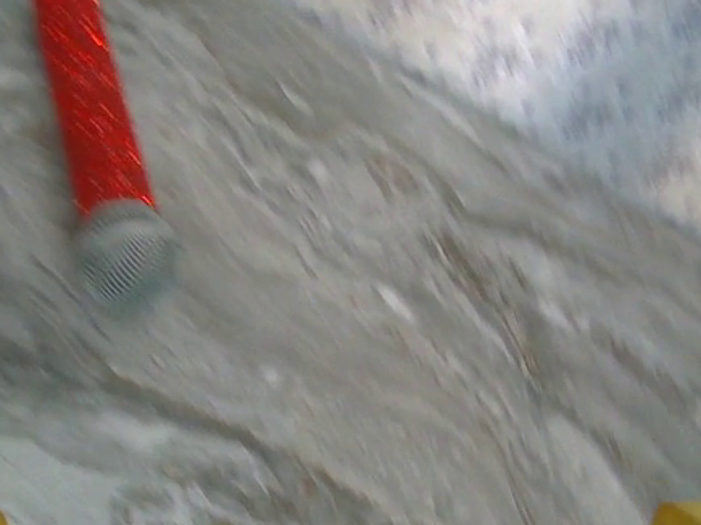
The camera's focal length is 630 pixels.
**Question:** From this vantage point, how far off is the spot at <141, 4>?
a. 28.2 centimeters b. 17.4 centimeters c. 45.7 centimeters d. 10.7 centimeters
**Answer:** c

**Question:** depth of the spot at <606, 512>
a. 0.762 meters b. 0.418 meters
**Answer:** b

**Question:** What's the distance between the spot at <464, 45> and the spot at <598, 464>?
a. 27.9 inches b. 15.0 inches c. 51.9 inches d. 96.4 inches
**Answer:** b

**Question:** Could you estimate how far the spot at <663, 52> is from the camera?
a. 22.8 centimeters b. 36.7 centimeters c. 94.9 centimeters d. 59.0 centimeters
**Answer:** d

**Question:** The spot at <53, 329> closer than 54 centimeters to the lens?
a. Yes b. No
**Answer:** a

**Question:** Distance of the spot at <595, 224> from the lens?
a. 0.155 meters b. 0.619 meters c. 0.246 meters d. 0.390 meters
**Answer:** b

